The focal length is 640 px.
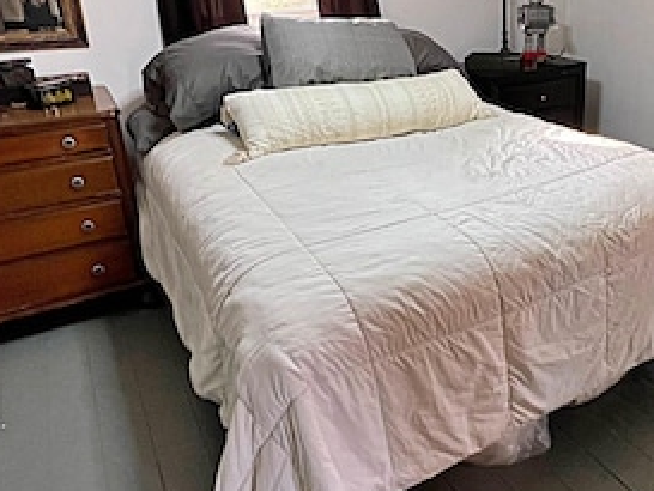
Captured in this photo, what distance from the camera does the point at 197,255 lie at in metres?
1.81

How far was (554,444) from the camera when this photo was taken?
1.87 m

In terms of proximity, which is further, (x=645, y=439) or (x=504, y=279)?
(x=645, y=439)

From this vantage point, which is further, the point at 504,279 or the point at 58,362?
the point at 58,362

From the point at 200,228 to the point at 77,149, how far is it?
0.93 meters

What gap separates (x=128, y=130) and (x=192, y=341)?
4.17 feet

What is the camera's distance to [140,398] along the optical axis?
2.33 m

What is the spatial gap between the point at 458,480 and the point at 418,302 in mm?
676

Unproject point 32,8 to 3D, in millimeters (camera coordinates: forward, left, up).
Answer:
(2801, 1132, 970)

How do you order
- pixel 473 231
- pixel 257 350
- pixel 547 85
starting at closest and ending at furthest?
pixel 257 350 → pixel 473 231 → pixel 547 85

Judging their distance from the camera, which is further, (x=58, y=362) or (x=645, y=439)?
(x=58, y=362)

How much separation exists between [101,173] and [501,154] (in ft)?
4.89

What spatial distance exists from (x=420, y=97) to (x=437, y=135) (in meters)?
0.19

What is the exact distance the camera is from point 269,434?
1353 mm

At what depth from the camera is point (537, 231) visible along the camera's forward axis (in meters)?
1.57

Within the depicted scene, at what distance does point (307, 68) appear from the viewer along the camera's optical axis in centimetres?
255

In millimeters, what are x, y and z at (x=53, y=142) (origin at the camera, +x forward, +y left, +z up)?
(2508, 920, 385)

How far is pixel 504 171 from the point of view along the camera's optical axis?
1.94m

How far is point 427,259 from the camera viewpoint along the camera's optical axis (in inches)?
58.6

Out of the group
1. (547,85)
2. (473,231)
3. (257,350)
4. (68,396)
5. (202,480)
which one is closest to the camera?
(257,350)

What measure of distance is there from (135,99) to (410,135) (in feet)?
4.44

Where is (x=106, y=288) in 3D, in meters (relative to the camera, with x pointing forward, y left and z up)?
(2.76, 0.80, -0.14)

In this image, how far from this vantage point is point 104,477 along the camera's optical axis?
80.1 inches
